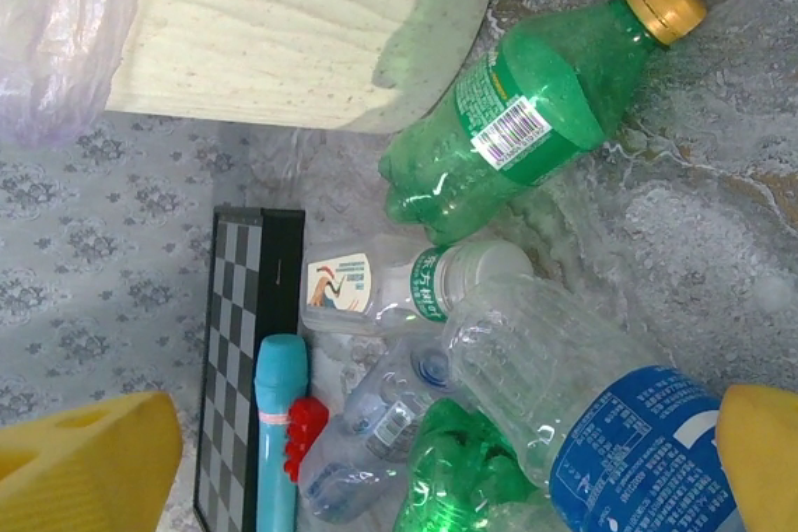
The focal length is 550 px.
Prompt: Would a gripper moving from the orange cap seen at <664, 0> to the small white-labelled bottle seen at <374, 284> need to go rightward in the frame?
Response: no

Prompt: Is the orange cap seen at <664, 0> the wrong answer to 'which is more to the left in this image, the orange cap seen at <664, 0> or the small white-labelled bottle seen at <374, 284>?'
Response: yes

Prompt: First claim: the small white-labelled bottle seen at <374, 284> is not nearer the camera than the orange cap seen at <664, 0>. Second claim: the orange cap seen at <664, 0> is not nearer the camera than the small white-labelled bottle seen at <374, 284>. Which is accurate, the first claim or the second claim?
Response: the first claim

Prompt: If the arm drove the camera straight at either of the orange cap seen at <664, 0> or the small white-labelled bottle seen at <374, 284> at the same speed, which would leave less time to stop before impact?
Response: the orange cap

